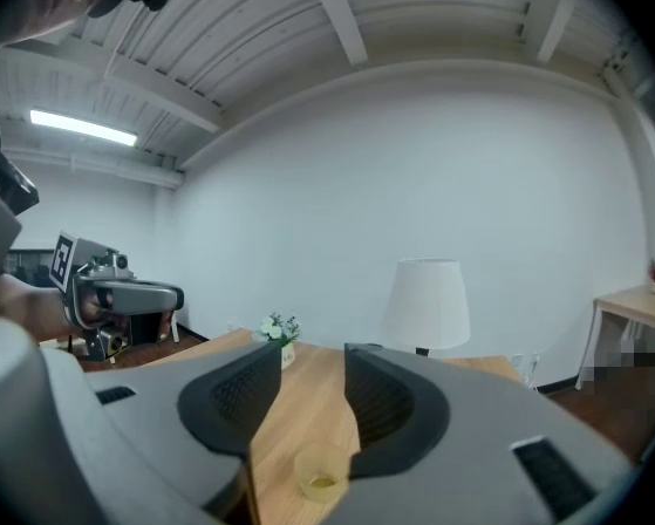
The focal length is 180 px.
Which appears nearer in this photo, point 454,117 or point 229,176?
point 454,117

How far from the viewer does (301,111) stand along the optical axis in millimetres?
1072

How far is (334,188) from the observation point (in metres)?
1.049

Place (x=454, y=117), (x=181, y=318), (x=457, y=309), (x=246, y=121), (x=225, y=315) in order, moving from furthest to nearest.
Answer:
(x=181, y=318), (x=225, y=315), (x=246, y=121), (x=454, y=117), (x=457, y=309)

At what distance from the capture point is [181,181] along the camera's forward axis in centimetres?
175.4

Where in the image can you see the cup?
(319, 475)

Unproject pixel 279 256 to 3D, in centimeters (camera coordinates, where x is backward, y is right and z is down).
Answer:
(-124.8, -34.6, -4.6)

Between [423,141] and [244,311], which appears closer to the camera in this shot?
[423,141]

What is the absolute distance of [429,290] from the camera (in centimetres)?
28.4

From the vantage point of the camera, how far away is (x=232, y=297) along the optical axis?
1473 mm

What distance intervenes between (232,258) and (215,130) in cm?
133.1

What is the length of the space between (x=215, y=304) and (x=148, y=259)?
152.1 cm

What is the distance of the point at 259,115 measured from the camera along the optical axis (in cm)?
115.6

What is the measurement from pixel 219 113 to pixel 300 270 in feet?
5.903

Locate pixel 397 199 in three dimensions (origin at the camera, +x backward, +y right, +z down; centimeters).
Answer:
(-91.9, 39.1, -34.1)

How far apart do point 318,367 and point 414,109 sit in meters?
1.360

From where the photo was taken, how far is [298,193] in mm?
1148

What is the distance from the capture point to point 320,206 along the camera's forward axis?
109.9cm
